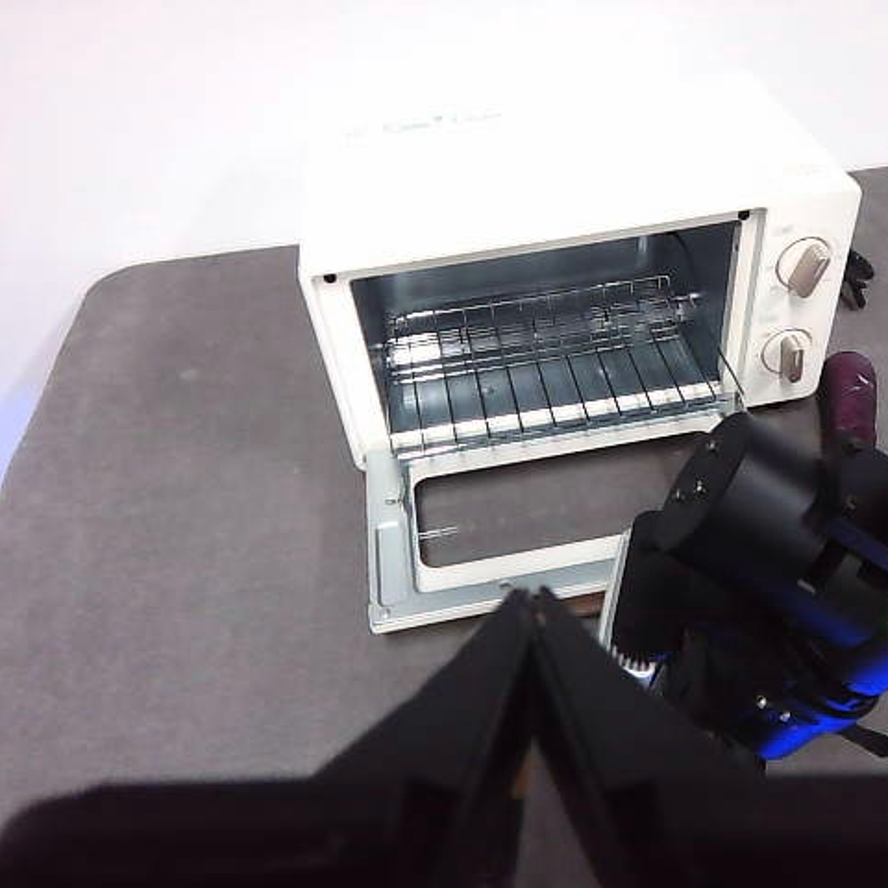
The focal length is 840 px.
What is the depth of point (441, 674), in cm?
10.0
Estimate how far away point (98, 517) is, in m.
0.66
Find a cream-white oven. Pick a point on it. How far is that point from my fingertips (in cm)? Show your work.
Where the fingertips would meet: at (536, 647), depth ≈ 12.3 cm
Cream-white oven: at (539, 285), depth ≈ 76.0 cm
Forward = object depth − fingertip depth = 76.0 − 12.3 = 63.7 cm
Right of the fingertips ≈ 0.7 cm
Down from the fingertips ≈ -17.4 cm
Distance = √(forward² + right² + down²) = √(63.7² + 0.7² + (-17.4)²) = 66.0 cm
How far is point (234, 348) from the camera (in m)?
0.80
